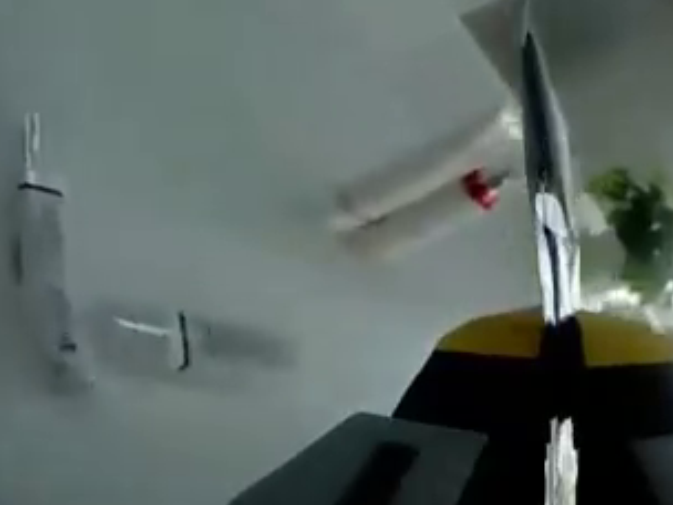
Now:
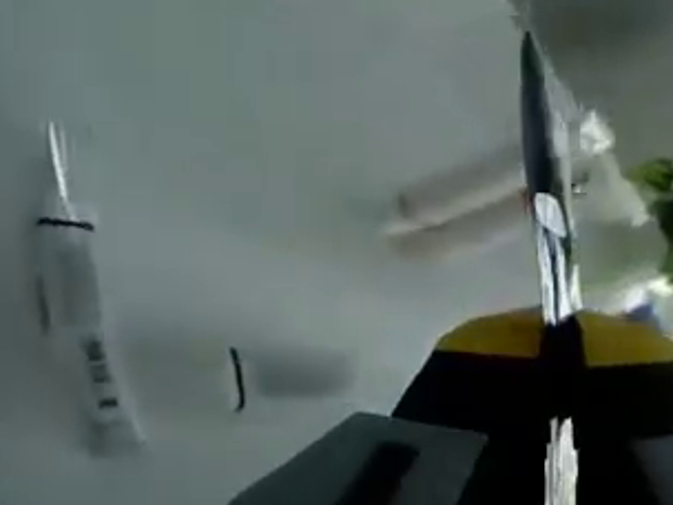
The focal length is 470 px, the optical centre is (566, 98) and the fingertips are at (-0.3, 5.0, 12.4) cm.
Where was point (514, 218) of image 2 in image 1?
[449, 211]
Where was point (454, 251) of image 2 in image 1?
[395, 245]
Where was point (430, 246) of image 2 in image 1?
[373, 241]
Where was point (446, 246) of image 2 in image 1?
[387, 241]
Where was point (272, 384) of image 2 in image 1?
[216, 346]
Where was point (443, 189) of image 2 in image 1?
[380, 185]
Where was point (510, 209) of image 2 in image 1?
[443, 202]
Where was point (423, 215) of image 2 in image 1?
[362, 210]
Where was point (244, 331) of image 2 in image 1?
[197, 302]
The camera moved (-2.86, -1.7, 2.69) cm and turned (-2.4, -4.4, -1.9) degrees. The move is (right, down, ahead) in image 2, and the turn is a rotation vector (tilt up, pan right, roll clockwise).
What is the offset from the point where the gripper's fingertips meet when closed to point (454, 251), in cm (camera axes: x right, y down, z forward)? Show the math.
Same point in image 1: (395, 245)
Lens distortion: too large to triangulate
Depth ≈ 35.2 cm
Right of the camera ≈ -8.8 cm
Down from the camera ≈ 12.1 cm
From the fingertips = (right, down, depth) − fingertips = (-8.8, 12.1, 35.2) − (-0.3, 5.0, 12.4) = (-8.5, 7.1, 22.8) cm
Would closing now pinch that exact spot? no
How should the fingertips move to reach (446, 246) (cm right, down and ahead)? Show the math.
Same point in image 1: (387, 241)
Lens distortion: too large to triangulate
Depth ≈ 35.0 cm
Right of the camera ≈ -9.5 cm
Down from the camera ≈ 11.7 cm
From the fingertips = (right, down, depth) − fingertips = (-9.5, 11.7, 35.0) − (-0.3, 5.0, 12.4) = (-9.2, 6.7, 22.6) cm
Would closing now pinch that exact spot? no
